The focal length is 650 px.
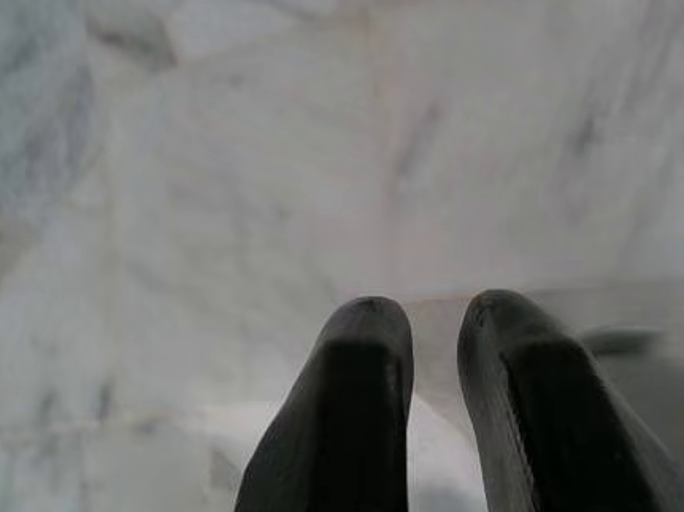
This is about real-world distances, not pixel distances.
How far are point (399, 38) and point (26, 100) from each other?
47.8 cm

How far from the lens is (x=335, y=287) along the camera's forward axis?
2.299 ft

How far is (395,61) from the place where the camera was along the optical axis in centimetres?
70.1

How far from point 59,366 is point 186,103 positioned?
344 millimetres

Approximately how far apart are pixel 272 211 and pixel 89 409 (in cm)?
31.7

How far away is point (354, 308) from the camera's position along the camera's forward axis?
0.306 feet

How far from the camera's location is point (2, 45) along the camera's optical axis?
857 millimetres

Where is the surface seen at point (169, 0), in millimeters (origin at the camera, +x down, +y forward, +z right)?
(-304, 789, -205)

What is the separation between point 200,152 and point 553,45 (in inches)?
15.82

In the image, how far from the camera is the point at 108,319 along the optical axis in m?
0.763

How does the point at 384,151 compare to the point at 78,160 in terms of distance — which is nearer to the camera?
the point at 384,151

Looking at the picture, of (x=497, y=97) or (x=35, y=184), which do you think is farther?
(x=35, y=184)

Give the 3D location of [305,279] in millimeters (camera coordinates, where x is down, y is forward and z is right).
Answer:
(26, 708, -39)

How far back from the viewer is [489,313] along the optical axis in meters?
0.088

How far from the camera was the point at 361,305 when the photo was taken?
94 mm

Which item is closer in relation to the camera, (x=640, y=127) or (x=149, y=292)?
(x=640, y=127)

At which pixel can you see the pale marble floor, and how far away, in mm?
(192, 132), 750 mm

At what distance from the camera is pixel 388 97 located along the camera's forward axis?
2.298 feet
